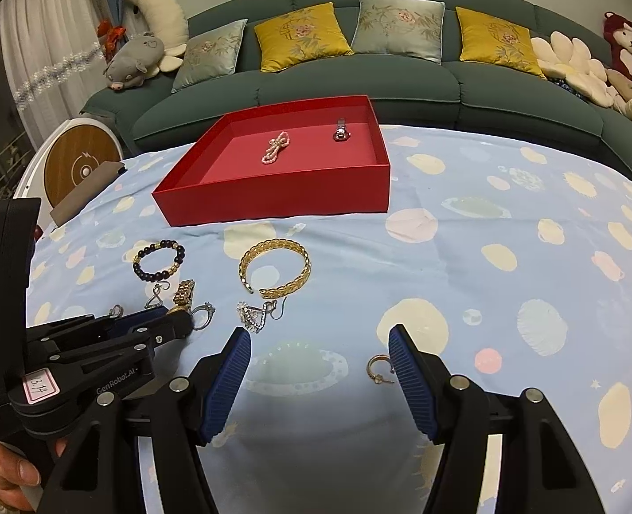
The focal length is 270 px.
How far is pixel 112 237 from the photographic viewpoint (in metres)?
0.301

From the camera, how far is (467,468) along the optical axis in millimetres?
41

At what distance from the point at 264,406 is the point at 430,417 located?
113 millimetres

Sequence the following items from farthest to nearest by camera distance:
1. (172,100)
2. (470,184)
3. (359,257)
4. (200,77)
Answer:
(200,77) > (172,100) > (470,184) > (359,257)

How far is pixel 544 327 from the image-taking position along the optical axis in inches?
5.63

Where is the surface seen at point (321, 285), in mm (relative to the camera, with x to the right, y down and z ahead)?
(4, 21, 203)

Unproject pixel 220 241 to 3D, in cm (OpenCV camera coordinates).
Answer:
(-9.2, -1.5, 25.3)

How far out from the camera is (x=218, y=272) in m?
0.227

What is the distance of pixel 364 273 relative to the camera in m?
0.205

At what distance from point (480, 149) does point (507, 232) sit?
6.80 inches

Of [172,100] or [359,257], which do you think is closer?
[359,257]

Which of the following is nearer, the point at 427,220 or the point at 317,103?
the point at 427,220

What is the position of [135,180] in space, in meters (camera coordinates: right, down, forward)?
(-0.329, -0.139, 0.406)

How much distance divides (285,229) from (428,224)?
0.129 m

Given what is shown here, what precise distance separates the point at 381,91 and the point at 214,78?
85.6cm

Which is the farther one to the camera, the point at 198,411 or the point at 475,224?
the point at 475,224

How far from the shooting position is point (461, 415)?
5.9cm

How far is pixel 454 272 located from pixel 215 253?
0.208 m

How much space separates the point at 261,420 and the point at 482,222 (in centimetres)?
24.4

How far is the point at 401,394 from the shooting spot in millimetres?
141

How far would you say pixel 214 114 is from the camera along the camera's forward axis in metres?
0.897

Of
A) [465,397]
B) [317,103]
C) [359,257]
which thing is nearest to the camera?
[465,397]

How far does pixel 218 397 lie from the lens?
0.077 m
